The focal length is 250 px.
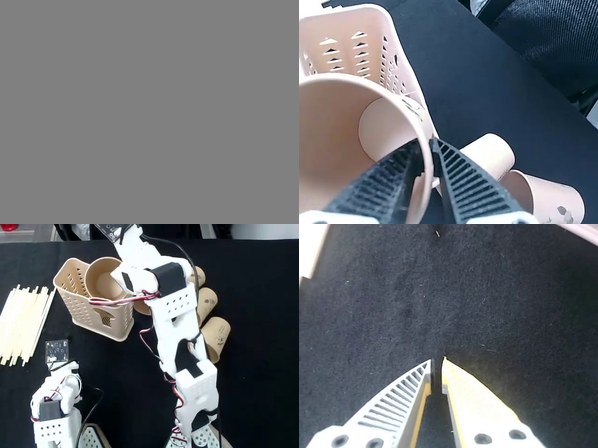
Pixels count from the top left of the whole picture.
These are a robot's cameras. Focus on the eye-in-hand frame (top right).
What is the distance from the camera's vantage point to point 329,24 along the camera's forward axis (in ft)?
0.64

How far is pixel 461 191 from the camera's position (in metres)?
0.09

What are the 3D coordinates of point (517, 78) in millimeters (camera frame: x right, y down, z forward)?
(108, -53, 395)

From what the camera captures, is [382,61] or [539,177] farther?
[539,177]

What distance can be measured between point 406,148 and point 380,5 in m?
0.32

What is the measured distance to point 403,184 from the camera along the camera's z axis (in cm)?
9.8

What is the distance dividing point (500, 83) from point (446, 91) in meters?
0.09

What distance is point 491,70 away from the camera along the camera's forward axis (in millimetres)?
388

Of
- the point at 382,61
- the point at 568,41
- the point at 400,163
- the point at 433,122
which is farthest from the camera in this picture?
the point at 568,41

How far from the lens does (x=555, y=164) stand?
14.59 inches

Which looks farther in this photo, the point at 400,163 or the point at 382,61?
the point at 382,61

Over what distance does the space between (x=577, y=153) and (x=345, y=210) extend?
0.38 meters

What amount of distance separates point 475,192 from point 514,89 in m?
0.32

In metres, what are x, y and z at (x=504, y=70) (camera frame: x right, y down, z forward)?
(0.087, -0.066, 0.393)

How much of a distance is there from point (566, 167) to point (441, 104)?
20.3 centimetres

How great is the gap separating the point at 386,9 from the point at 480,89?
0.19 metres

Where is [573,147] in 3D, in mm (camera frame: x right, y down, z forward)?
(187, 54, 385)

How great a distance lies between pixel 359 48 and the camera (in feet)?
0.74

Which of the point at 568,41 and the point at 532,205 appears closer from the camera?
the point at 532,205

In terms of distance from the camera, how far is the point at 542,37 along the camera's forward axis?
51.6 centimetres

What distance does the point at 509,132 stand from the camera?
1.204 feet

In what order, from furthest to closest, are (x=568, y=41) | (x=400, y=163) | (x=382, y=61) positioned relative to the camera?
(x=568, y=41) → (x=382, y=61) → (x=400, y=163)

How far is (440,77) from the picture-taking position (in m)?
0.36
